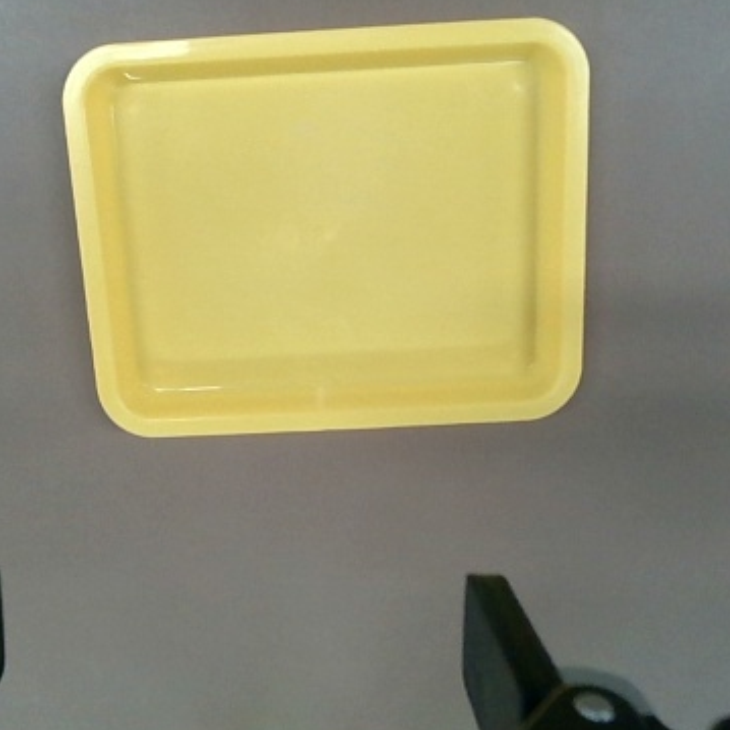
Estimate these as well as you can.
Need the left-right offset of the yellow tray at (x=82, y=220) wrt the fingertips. Left by 5.0 inches.
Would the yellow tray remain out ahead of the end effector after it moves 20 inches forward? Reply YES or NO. NO.
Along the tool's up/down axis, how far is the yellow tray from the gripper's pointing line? Up by 2.9 inches.
